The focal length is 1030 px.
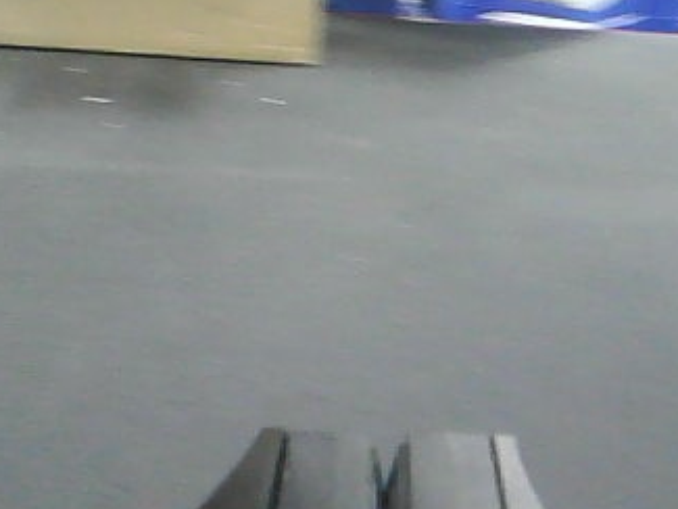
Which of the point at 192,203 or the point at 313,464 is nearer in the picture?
the point at 313,464

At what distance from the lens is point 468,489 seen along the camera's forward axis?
0.339ft

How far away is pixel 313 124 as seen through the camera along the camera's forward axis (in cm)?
83.5

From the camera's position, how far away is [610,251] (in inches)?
23.99

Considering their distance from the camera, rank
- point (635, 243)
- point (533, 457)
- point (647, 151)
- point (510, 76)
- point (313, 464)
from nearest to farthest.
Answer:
point (313, 464) → point (533, 457) → point (635, 243) → point (647, 151) → point (510, 76)

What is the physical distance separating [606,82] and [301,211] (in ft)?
1.85

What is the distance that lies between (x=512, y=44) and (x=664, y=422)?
91.5cm

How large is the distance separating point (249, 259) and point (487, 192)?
8.30 inches

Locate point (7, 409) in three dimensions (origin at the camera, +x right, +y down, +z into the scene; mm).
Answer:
(-126, 59, 394)

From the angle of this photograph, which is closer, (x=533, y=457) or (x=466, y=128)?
(x=533, y=457)

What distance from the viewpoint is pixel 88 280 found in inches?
20.19

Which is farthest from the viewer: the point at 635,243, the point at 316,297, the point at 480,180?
the point at 480,180

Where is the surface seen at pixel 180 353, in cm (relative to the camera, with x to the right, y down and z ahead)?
(-6.9, 4.3, 44.9)

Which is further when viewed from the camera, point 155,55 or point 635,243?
point 155,55

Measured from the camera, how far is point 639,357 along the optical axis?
0.48 m

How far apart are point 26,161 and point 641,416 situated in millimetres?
441

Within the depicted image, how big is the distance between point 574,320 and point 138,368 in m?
0.22

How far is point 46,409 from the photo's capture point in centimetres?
39.7

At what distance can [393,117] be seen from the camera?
87.8 centimetres

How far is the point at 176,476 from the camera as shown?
36.3 centimetres

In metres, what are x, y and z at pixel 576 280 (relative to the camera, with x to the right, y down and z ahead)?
(0.131, 0.014, 0.562)

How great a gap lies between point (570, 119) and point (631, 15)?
874 mm

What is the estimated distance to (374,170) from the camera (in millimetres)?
734
